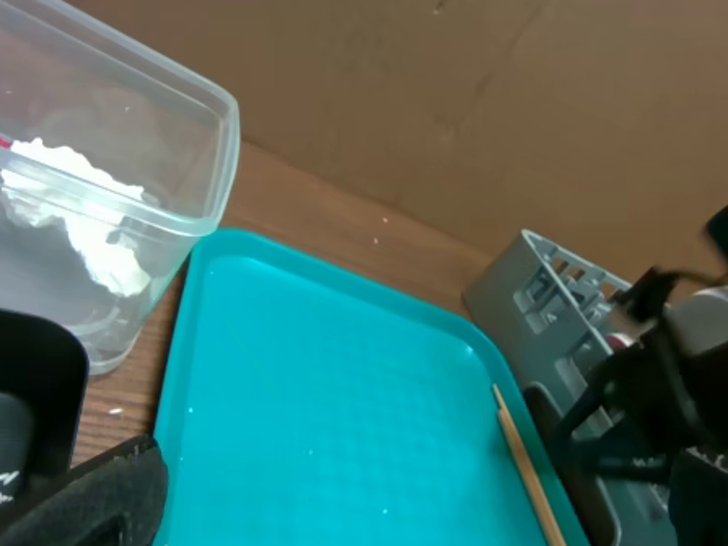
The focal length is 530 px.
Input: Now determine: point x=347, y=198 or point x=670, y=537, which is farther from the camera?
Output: Point x=347, y=198
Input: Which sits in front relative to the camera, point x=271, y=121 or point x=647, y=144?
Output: Point x=271, y=121
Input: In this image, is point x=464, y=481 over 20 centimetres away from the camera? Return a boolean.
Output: True
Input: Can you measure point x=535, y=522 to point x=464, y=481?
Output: 6.4 centimetres
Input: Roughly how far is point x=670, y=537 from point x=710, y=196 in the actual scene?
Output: 61.7 centimetres
